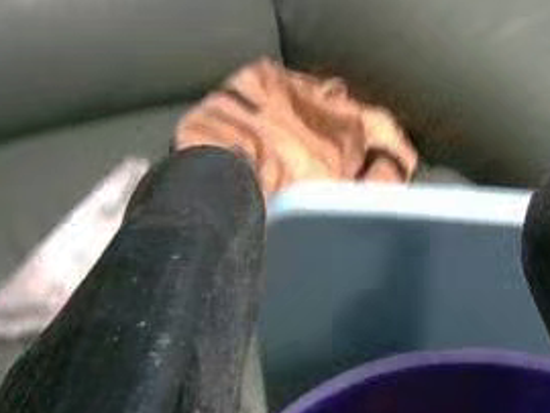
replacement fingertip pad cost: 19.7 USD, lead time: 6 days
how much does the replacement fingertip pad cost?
19.7 USD
Estimate the depth separation of the spot at [479, 31] relative to the pale blue flat panel at [438, 285].
36.7 cm.
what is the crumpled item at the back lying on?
It's lying on a smooth grey-green surface that looks like a padded seat.
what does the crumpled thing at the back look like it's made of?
Some kind of soft fabric
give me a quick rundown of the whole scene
A dark gripper finger comes up on the left, with part of another dark piece at the right edge. Between them is a blue-grey panel or bin with a pale blue edge, and a purple rounded rim shows at the bottom. Behind that, a crumpled orange cloth and a pale whitish item rest on a grey-green, seat-like surface.
